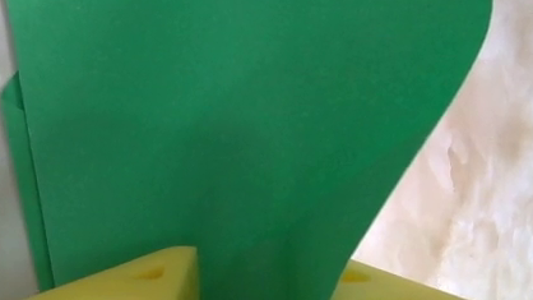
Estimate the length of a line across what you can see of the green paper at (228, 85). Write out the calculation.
True span ≈ 7.1 cm
Endpoints: (22, 85), (458, 85)
Span in the image = 458 − 22 = 436 px
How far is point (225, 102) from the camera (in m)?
0.093
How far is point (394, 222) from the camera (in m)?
0.146
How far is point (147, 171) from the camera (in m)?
0.095
